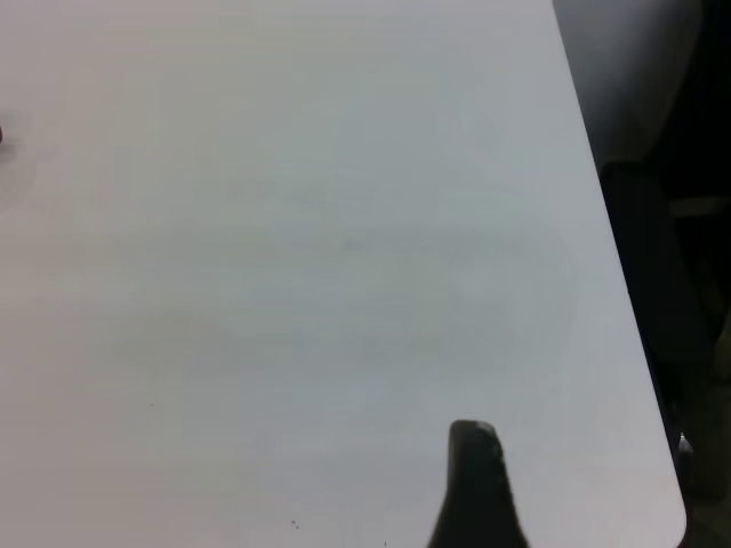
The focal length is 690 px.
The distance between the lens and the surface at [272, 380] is 493 mm.
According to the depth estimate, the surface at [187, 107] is 618 mm from the camera.
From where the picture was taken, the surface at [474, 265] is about 545 mm away.
